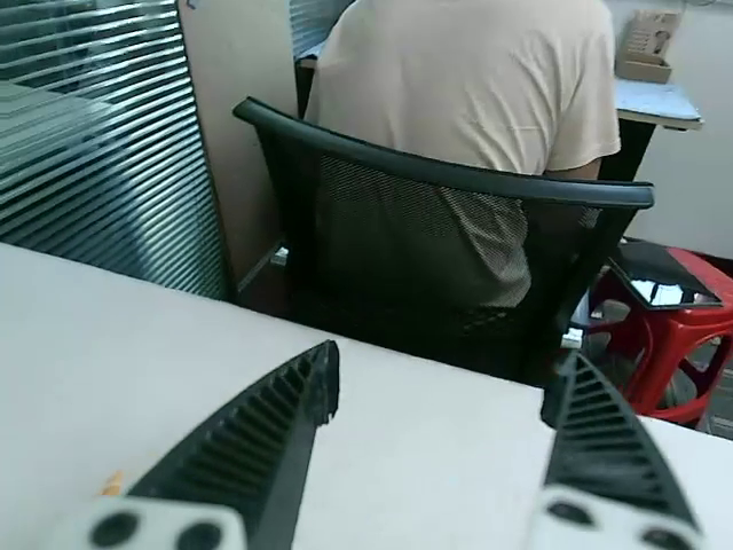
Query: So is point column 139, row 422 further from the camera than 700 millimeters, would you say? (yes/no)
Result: No
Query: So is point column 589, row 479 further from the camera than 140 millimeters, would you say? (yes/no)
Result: No
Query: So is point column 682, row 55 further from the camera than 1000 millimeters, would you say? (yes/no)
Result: Yes
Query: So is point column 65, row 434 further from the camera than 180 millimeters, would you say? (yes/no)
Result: Yes
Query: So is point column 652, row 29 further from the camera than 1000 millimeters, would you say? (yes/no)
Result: Yes
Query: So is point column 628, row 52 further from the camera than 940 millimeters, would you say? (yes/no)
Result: Yes
